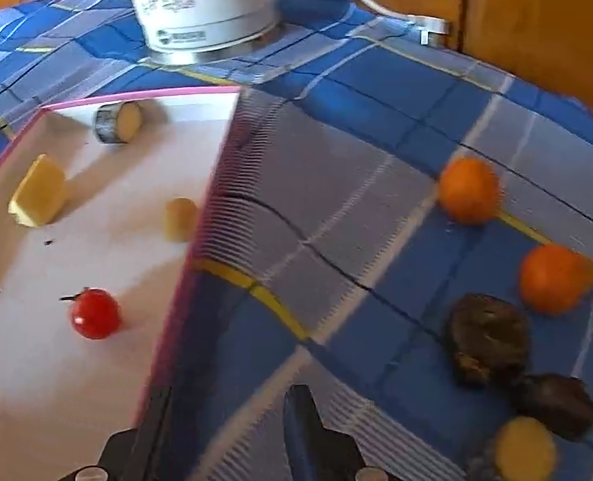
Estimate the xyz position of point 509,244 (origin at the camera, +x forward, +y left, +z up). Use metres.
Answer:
(0.248, -0.136, 0.001)

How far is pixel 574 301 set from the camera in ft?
0.653

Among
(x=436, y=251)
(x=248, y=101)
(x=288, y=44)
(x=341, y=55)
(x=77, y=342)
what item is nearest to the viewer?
(x=77, y=342)

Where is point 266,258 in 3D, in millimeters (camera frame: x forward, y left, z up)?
(221, 15, -9)

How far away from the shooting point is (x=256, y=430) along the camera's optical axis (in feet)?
0.533

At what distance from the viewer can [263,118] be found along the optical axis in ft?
1.032

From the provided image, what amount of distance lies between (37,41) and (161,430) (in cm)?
69.1

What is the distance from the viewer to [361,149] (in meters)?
0.298

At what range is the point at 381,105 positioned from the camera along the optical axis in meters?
0.330

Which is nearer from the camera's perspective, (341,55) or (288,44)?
(341,55)

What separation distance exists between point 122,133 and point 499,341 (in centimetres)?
28.8

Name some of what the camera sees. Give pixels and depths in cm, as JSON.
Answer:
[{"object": "tomato", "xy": [94, 312], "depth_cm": 18.9}, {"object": "pink tray", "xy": [145, 261], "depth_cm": 23.4}]

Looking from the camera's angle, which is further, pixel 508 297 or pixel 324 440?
pixel 508 297

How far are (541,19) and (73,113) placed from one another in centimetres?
46.5

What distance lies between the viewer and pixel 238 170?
27.8 cm

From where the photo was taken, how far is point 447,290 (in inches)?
8.94

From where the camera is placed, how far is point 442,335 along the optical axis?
8.23 inches

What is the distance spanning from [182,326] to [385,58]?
323 millimetres
